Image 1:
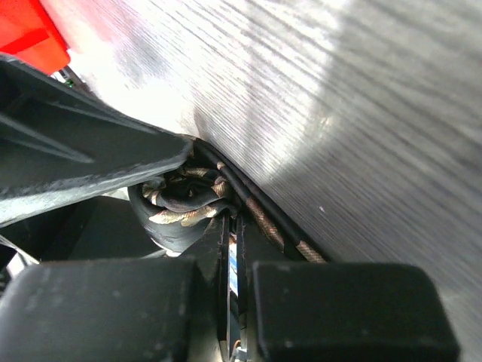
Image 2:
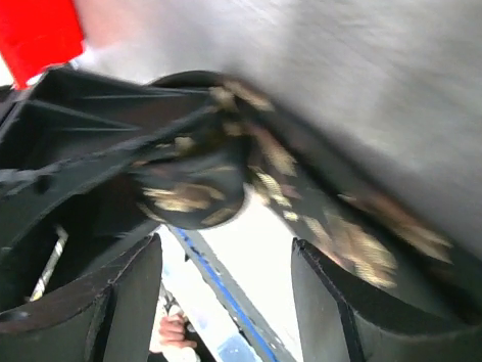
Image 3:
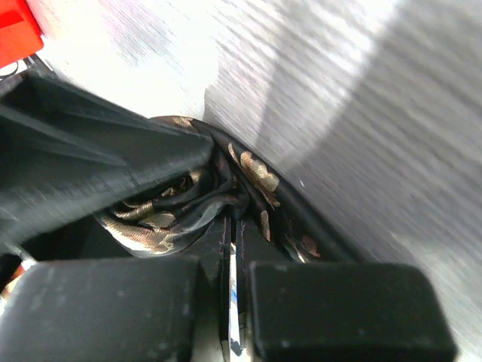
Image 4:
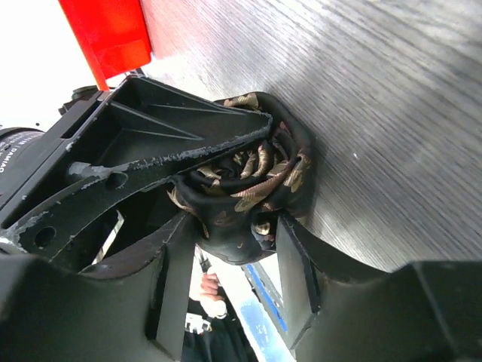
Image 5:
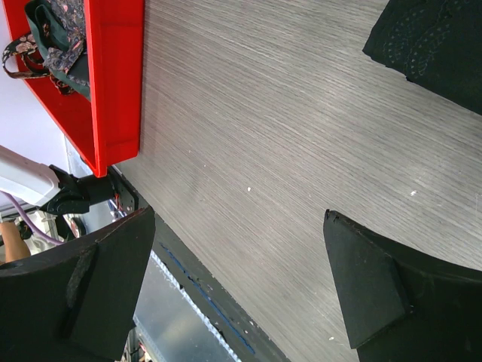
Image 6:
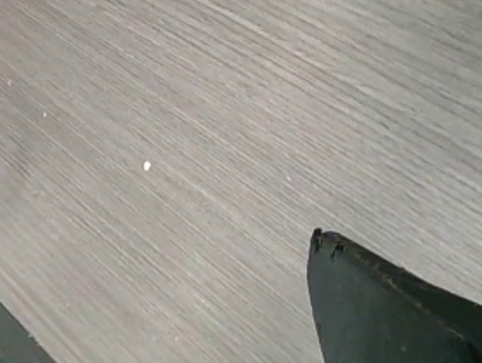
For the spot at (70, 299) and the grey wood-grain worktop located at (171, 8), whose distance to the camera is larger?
spot at (70, 299)

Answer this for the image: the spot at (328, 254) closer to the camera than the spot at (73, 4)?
Yes

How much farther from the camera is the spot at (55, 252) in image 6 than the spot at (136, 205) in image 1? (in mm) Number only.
277

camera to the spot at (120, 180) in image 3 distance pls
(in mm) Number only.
107

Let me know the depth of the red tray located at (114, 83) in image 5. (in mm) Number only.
406

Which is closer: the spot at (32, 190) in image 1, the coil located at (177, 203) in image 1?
spot at (32, 190) in image 1

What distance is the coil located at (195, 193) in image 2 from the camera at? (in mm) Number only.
177

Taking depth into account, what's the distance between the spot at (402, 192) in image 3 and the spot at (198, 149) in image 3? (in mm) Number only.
76

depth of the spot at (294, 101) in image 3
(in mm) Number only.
86

